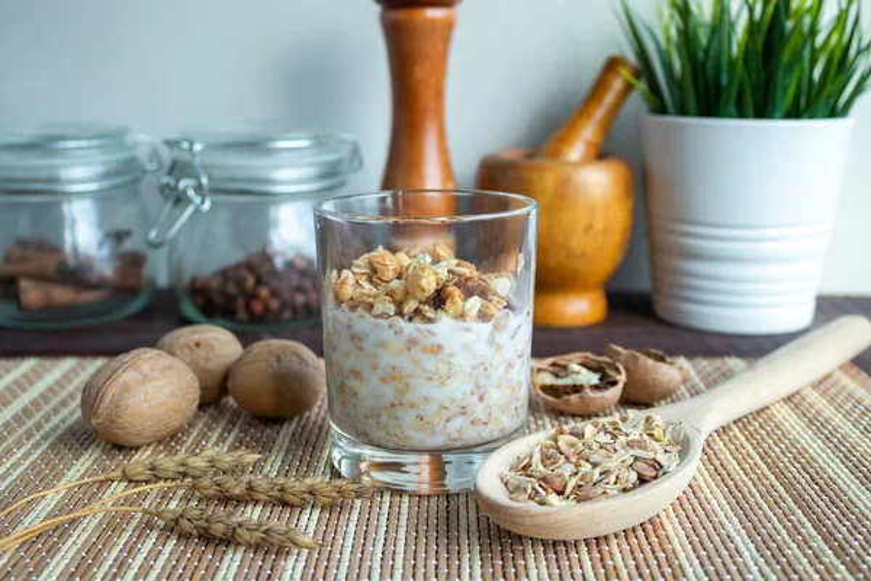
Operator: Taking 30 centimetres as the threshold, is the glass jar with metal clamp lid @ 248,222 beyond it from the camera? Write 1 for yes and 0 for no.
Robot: 1
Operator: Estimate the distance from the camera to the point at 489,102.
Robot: ~81.7 centimetres
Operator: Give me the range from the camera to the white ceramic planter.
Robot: ~73.4 centimetres
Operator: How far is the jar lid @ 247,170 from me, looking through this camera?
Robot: ~74.6 centimetres
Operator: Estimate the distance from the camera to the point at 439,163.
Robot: ~76.6 centimetres
